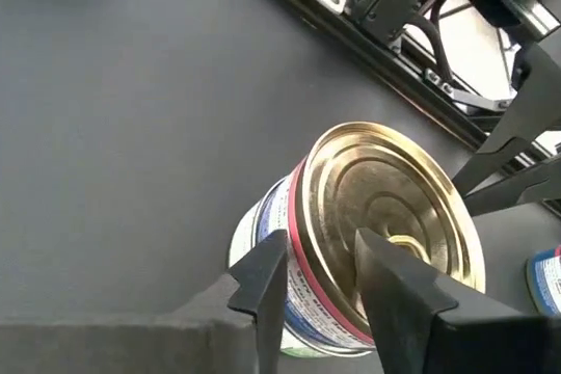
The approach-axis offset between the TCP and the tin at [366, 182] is 28 mm.
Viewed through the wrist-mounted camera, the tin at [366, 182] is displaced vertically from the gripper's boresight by 13 mm up.
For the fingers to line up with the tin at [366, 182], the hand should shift 21 mm to the right.
